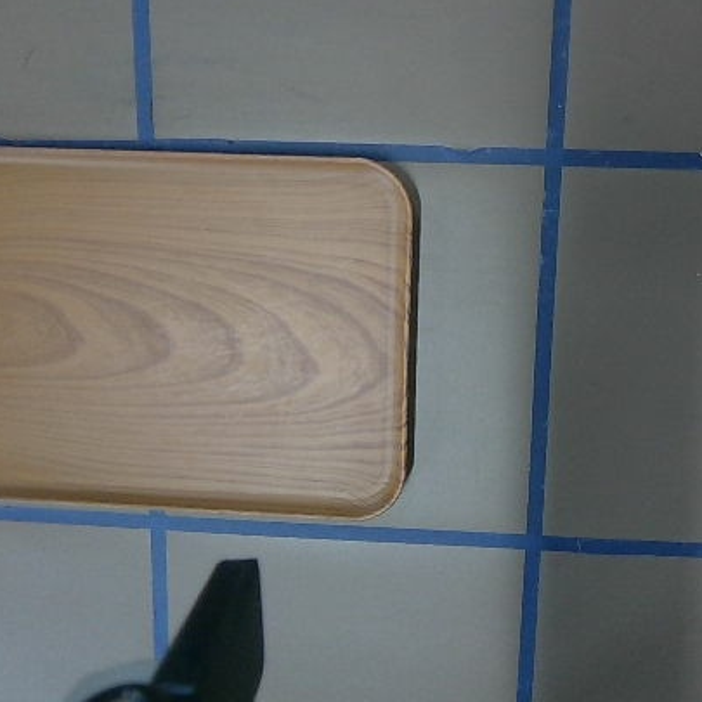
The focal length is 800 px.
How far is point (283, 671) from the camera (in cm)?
52.9
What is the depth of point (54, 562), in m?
0.525
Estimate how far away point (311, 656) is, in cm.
52.6
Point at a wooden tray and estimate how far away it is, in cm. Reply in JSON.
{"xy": [153, 328], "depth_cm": 49.4}
